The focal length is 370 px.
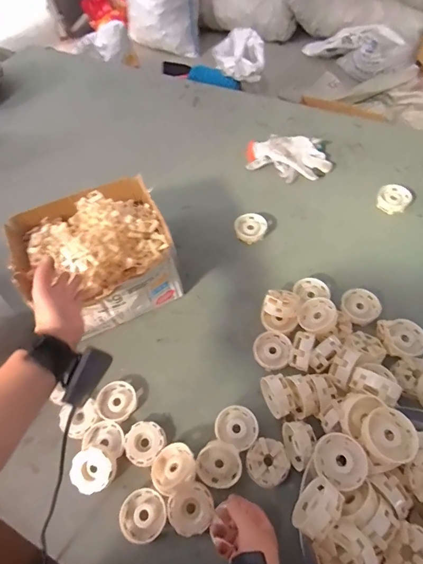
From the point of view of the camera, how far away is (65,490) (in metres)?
0.571

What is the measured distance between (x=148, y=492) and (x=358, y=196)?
759mm

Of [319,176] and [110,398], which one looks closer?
[110,398]

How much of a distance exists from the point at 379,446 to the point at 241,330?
30.2 cm

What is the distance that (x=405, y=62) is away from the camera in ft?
6.988

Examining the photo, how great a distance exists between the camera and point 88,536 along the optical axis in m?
0.545

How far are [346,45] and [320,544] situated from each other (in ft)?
8.659

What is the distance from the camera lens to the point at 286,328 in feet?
2.240

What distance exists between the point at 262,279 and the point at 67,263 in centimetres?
38.4

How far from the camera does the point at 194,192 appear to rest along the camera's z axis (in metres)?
0.935

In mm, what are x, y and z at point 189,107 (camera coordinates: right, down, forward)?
(-67, -536, 1121)

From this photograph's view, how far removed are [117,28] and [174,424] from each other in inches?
64.52

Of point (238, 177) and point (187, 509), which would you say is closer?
point (187, 509)

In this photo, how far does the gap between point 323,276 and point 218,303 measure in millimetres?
231

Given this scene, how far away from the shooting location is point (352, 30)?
2.261 metres

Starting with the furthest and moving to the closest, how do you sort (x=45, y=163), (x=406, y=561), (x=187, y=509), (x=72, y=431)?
(x=45, y=163) > (x=72, y=431) > (x=187, y=509) > (x=406, y=561)

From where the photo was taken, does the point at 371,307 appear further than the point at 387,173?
No

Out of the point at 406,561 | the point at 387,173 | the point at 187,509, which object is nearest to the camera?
the point at 406,561

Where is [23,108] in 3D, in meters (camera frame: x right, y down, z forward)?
(-0.630, -0.579, 1.222)

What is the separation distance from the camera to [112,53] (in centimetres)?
158.6

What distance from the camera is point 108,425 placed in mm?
626

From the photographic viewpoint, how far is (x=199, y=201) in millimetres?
917

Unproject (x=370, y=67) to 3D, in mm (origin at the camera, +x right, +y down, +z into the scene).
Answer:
(942, -1267, 2167)
